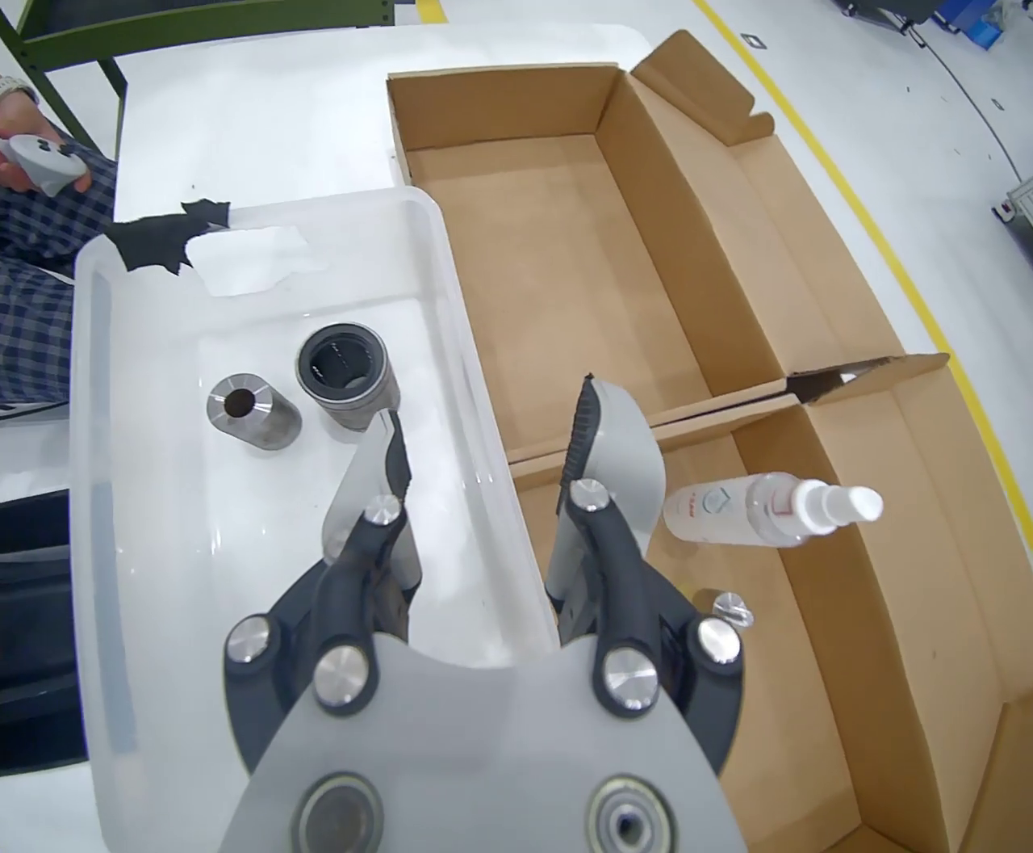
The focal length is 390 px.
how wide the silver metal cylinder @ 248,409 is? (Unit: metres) 0.038 metres.
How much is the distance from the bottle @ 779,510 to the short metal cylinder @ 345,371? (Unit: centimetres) 26.6 centimetres.
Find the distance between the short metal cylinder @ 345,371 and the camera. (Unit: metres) 0.259 metres.
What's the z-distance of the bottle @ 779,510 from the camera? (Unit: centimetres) 18.7 centimetres.
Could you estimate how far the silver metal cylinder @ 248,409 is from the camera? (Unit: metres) 0.239 metres.
